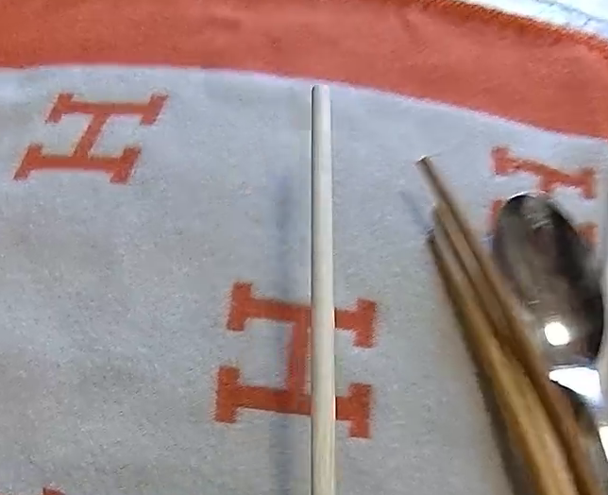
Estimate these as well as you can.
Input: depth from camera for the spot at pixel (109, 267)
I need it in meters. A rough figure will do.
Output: About 0.18 meters.
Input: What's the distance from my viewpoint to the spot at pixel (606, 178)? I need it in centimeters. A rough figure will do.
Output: Roughly 22 centimeters from the viewpoint.
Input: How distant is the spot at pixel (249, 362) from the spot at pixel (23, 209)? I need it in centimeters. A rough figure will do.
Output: 10 centimeters
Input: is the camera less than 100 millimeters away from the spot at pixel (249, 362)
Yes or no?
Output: no
